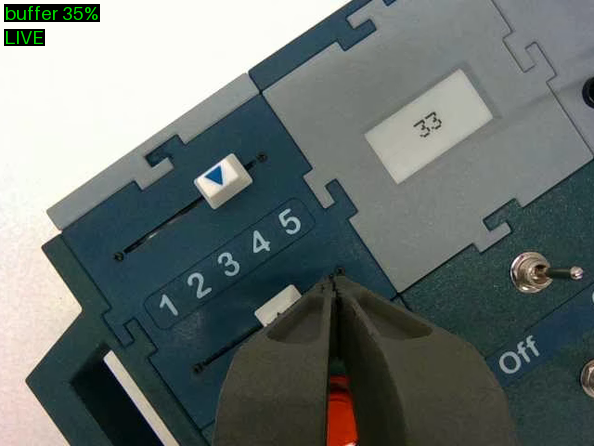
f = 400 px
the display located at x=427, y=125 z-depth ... 16 centimetres
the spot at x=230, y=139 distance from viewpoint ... 16 centimetres
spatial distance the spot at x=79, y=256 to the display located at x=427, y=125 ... 15 centimetres
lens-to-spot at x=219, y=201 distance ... 16 centimetres
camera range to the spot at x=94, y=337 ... 16 centimetres
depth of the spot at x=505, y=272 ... 16 centimetres
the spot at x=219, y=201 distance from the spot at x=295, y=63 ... 6 centimetres
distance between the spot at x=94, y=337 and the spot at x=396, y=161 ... 14 centimetres
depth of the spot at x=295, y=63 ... 16 centimetres
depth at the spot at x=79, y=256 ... 16 centimetres
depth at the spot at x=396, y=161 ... 16 centimetres
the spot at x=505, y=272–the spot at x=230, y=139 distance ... 12 centimetres
